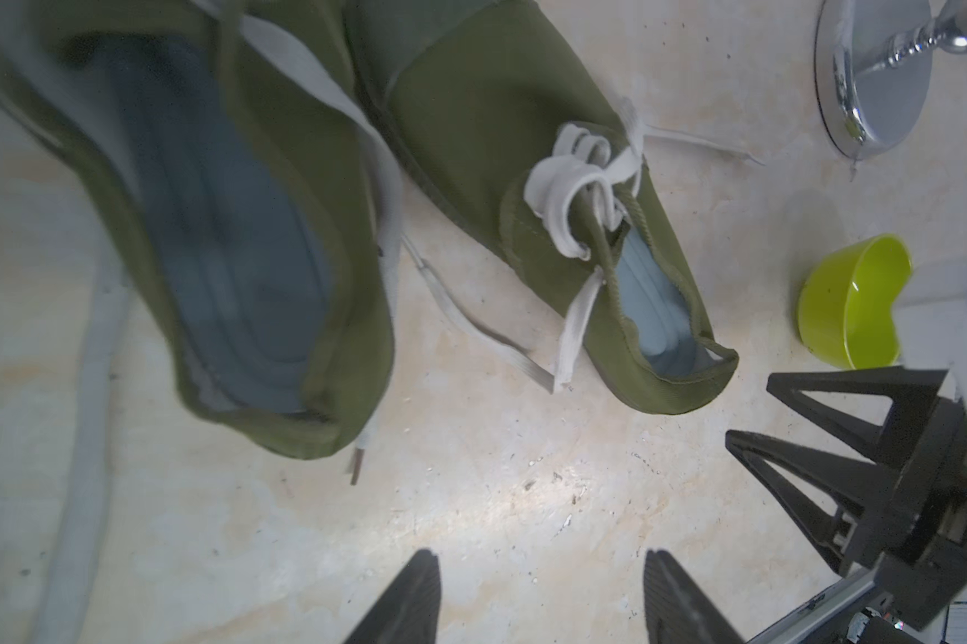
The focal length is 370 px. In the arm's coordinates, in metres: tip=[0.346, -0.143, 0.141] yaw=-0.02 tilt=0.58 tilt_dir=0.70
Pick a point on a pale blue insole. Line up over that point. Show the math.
Pale blue insole: pixel (658, 314)
Going straight down, the gripper lands at: (426, 422)
Offset right in the image ≈ 0.124 m
Offset up in the image ≈ 0.056 m
Image right, in the arm's axes = (cos(yaw), sin(yaw)) = (cos(-0.02), sin(-0.02)) = (1.000, -0.020)
Image up, in the arm's axes = (-sin(yaw), cos(yaw)) = (0.020, 1.000)
Move = offset right * image right + offset up * image up = 0.124 * (1.000, -0.020) + 0.056 * (0.020, 1.000) = (0.125, 0.054) m
New position = tip + move = (0.346, -0.143) + (0.125, 0.054) = (0.471, -0.089) m
Length of the move = sqrt(0.125^2 + 0.054^2) = 0.136 m
Lined up before moving (within 0.02 m)? 0.136 >= 0.02, so no
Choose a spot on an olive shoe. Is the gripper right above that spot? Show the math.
Olive shoe: pixel (505, 150)
Going straight down, the gripper lands at: (426, 422)
Offset right in the image ≈ 0.028 m
Offset up in the image ≈ 0.124 m
Image right, in the arm's axes = (cos(yaw), sin(yaw)) = (cos(-0.02), sin(-0.02)) = (1.000, -0.020)
Image up, in the arm's axes = (-sin(yaw), cos(yaw)) = (0.020, 1.000)
Move = offset right * image right + offset up * image up = 0.028 * (1.000, -0.020) + 0.124 * (0.020, 1.000) = (0.030, 0.123) m
New position = tip + move = (0.346, -0.143) + (0.030, 0.123) = (0.376, -0.020) m
Length of the move = sqrt(0.030^2 + 0.123^2) = 0.127 m
Lined up (within 0.02 m)? 0.127 >= 0.02, so no
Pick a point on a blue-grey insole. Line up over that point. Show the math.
Blue-grey insole: pixel (228, 242)
Going straight down, the gripper lands at: (426, 422)
Offset right in the image ≈ -0.079 m
Offset up in the image ≈ 0.083 m
Image right, in the arm's axes = (cos(yaw), sin(yaw)) = (cos(-0.02), sin(-0.02)) = (1.000, -0.020)
Image up, in the arm's axes = (-sin(yaw), cos(yaw)) = (0.020, 1.000)
Move = offset right * image right + offset up * image up = -0.079 * (1.000, -0.020) + 0.083 * (0.020, 1.000) = (-0.077, 0.085) m
New position = tip + move = (0.346, -0.143) + (-0.077, 0.085) = (0.269, -0.058) m
Length of the move = sqrt((-0.077)^2 + 0.085^2) = 0.115 m
Lined up before moving (within 0.02 m)? 0.115 >= 0.02, so no
